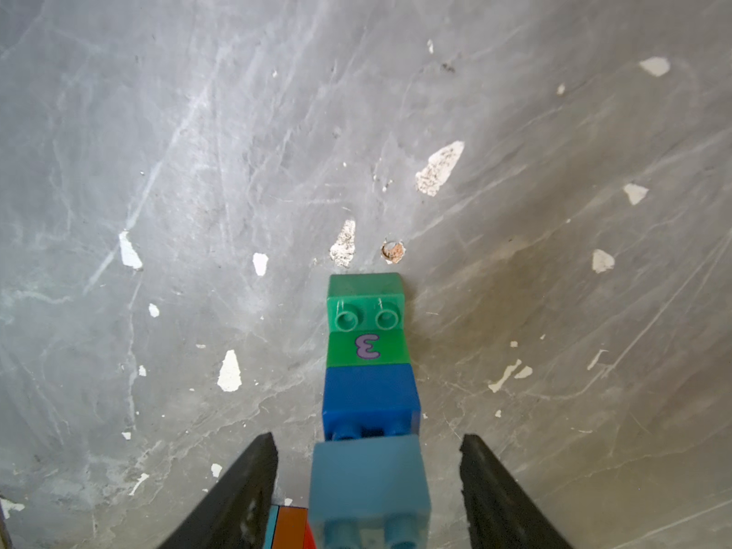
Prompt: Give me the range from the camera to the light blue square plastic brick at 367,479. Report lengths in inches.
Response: 3.5 inches.

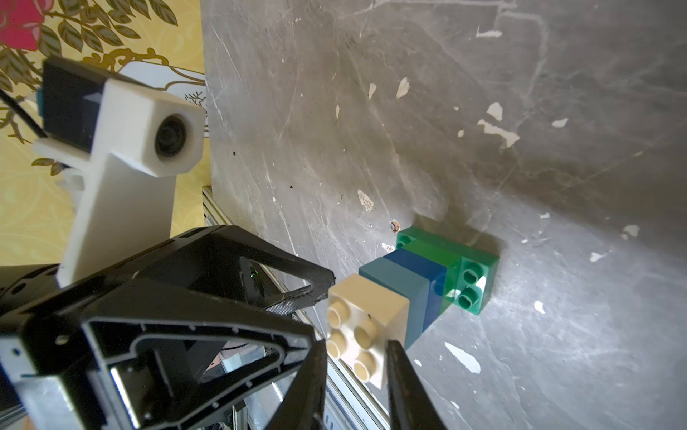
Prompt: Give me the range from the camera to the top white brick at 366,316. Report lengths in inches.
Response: 3.9 inches.

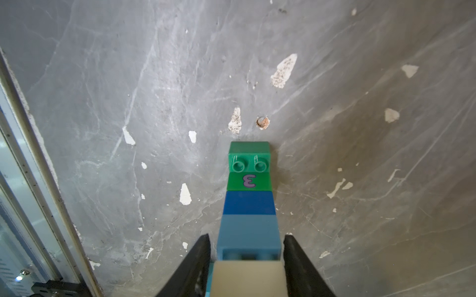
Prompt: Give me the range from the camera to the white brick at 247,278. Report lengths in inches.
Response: 2.6 inches.

